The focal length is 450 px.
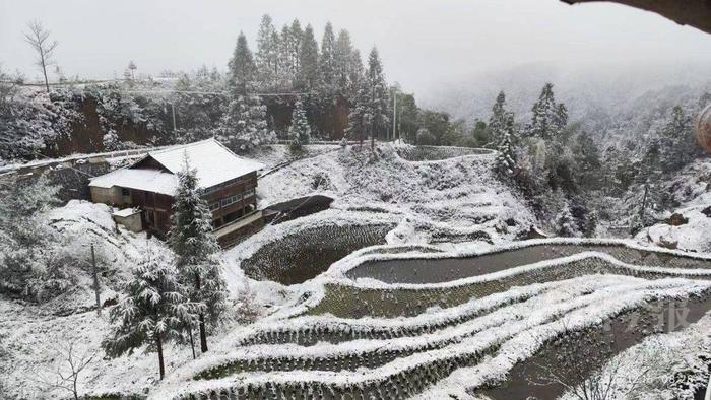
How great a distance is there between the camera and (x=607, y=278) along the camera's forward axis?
21.0 metres

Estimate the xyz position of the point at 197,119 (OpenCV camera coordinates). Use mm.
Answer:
(-15006, -7672, 42562)

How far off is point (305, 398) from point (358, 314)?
19.2ft

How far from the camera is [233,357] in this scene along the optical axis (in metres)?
15.5

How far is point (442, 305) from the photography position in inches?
782

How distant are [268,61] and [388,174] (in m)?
26.6

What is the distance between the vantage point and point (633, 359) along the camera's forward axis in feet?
45.1

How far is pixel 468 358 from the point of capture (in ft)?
49.6

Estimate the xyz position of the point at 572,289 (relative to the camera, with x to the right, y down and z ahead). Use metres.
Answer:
(9.55, 3.96, 19.73)

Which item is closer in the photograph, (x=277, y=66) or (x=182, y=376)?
(x=182, y=376)

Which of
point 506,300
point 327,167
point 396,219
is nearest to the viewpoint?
point 506,300

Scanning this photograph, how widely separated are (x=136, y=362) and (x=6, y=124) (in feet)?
74.7

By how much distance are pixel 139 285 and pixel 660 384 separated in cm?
1531

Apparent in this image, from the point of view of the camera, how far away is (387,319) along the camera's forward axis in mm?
18656

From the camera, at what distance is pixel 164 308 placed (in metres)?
15.2

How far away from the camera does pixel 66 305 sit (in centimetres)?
2025

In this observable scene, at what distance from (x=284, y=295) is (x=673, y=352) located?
53.5 ft

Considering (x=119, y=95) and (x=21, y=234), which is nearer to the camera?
(x=21, y=234)

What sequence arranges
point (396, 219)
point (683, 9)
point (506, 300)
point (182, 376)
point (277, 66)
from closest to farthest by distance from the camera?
point (683, 9) < point (182, 376) < point (506, 300) < point (396, 219) < point (277, 66)

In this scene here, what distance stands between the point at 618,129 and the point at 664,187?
32954mm

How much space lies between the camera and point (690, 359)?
40.1 feet

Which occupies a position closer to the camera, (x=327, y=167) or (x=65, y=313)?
(x=65, y=313)

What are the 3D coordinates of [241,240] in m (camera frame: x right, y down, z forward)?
(-7.68, 2.70, 30.09)
